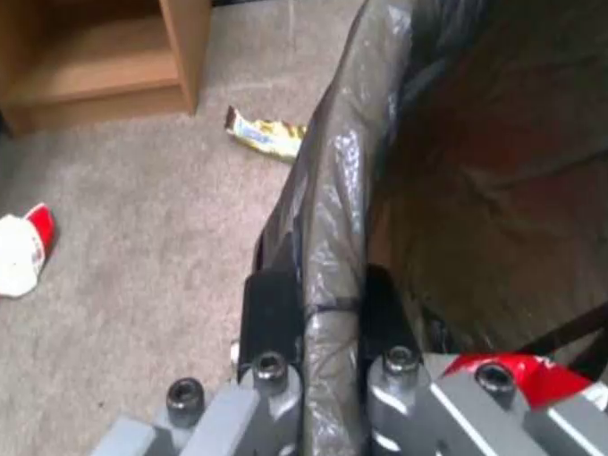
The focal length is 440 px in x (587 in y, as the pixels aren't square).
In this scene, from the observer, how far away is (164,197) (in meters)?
0.73

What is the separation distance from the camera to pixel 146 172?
766 millimetres

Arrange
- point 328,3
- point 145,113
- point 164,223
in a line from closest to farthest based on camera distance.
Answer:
point 164,223, point 145,113, point 328,3

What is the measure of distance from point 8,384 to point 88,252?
183 millimetres

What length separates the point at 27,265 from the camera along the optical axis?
0.65 meters

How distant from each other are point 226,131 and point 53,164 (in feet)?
1.09

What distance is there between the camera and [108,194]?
74.8 cm

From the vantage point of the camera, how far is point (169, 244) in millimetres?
682

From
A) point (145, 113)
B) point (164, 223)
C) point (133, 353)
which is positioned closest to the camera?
point (133, 353)

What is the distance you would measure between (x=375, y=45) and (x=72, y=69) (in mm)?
890

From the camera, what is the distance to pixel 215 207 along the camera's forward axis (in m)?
0.71

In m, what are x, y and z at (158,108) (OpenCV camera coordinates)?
(-0.283, -0.173, 0.841)

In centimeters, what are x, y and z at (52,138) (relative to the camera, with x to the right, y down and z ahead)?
(-49.9, -13.4, 83.8)

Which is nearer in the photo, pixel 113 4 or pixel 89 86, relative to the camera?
pixel 89 86

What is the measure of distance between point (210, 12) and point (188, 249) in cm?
50.5

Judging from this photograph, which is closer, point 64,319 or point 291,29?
point 64,319

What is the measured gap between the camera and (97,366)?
586mm

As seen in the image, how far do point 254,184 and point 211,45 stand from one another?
1.118 ft

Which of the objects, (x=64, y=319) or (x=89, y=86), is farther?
(x=89, y=86)

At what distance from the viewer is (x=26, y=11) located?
0.88m

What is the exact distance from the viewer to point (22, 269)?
0.64m

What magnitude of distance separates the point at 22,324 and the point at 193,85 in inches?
16.82

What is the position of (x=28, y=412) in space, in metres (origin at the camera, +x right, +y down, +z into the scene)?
(-0.373, 0.187, 0.560)
